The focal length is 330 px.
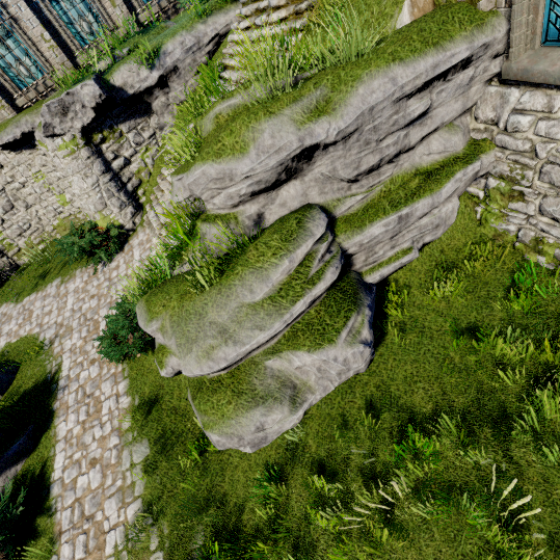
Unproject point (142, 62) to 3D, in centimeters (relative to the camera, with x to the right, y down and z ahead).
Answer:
(-441, -690, 1104)

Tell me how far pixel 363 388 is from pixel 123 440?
5020 millimetres

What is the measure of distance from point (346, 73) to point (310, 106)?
65cm

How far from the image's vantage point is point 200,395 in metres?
5.07

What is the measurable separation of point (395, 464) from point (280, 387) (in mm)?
1965

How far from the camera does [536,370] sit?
486 cm

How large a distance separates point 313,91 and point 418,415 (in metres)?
5.08

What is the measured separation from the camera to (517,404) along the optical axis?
4508 millimetres

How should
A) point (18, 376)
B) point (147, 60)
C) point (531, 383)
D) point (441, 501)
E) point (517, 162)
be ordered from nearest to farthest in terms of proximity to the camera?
point (441, 501)
point (531, 383)
point (517, 162)
point (18, 376)
point (147, 60)

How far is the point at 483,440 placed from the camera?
455 cm

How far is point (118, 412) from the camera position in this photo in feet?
23.4

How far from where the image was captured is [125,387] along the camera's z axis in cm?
755

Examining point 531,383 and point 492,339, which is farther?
point 492,339

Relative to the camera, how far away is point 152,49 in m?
11.1

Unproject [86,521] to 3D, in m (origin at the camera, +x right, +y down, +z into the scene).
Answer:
(-3.60, 4.50, 5.83)

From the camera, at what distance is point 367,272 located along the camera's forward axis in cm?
584

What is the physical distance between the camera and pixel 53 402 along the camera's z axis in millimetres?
8168

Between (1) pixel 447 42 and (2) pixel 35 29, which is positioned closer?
(1) pixel 447 42

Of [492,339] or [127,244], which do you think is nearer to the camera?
[492,339]

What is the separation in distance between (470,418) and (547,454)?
3.00 ft

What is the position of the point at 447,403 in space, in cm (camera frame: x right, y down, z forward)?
(256, 191, 504)

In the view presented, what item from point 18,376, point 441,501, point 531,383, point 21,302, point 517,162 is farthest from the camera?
point 21,302

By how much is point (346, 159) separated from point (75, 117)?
952cm
